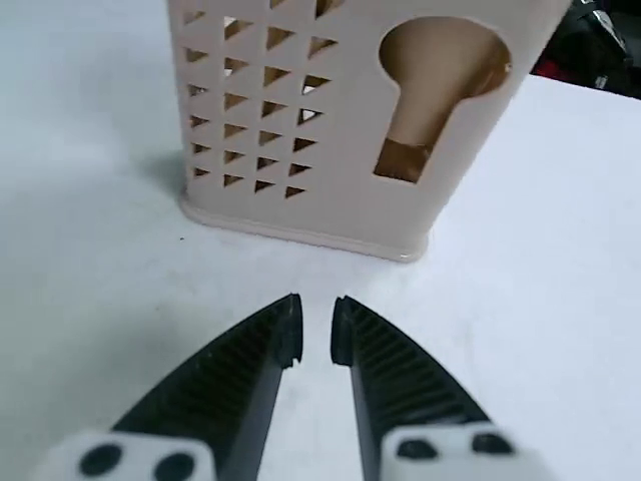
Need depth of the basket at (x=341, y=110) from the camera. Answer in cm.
The basket at (x=341, y=110) is at a depth of 17.5 centimetres.
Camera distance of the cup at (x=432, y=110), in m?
The depth of the cup at (x=432, y=110) is 0.178 metres.
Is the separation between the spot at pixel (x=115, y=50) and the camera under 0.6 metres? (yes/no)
Yes.
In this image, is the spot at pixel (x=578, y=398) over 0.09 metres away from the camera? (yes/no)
Yes.
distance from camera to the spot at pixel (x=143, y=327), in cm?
The camera sees the spot at pixel (x=143, y=327) at a depth of 20.2 centimetres.
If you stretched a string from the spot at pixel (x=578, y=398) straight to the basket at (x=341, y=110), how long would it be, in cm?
From the spot at pixel (x=578, y=398) to the basket at (x=341, y=110) it is 18.2 centimetres.
